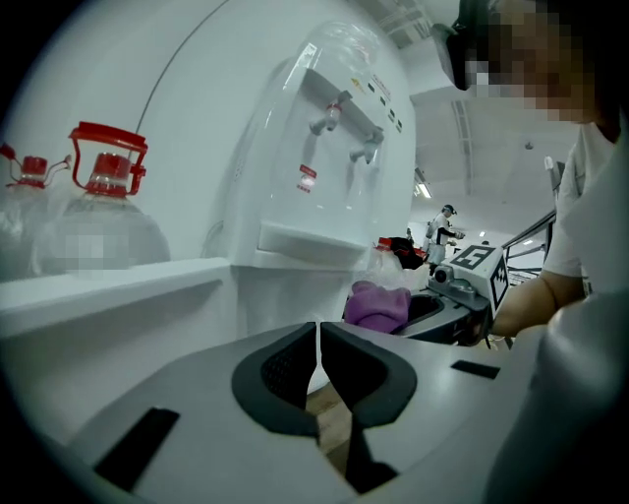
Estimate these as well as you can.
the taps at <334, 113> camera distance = 182mm.
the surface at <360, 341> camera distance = 75mm.
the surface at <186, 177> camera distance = 274mm.
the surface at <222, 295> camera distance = 167mm.
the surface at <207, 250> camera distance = 347mm.
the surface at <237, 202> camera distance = 165mm.
